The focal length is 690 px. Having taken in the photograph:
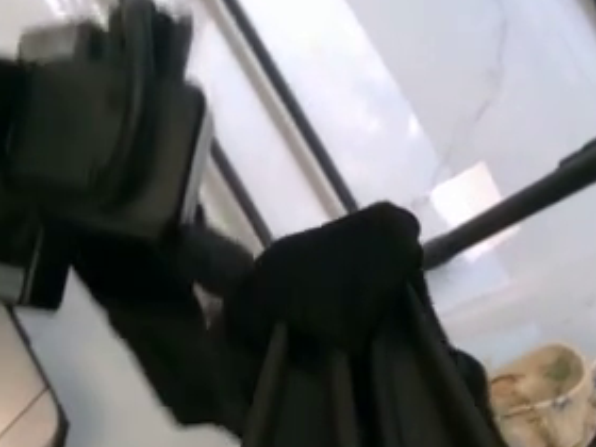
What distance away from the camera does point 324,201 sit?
104.4cm

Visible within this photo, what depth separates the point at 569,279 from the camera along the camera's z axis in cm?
118.4

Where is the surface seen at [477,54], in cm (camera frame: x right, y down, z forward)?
(32.3, -30.0, 126.2)

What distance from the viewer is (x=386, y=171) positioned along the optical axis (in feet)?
3.652

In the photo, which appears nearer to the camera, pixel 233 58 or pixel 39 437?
pixel 39 437

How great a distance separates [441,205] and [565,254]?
25.1 centimetres

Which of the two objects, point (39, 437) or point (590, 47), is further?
point (590, 47)

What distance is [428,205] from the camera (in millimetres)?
1116

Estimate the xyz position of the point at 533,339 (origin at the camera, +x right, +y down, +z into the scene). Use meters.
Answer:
(0.385, 0.191, 1.116)

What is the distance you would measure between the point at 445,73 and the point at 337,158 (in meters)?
0.288

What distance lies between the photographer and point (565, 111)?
4.242 feet

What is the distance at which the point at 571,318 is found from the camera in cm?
116.0

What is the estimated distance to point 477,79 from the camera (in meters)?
1.244

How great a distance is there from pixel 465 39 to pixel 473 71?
64 millimetres

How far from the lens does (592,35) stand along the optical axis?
137.6cm

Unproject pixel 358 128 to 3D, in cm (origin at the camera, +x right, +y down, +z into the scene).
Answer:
(9.8, -14.9, 111.9)

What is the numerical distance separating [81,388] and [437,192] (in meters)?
0.633

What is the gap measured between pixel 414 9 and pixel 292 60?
274 mm

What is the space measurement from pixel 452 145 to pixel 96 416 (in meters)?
0.717

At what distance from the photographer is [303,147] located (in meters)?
1.061
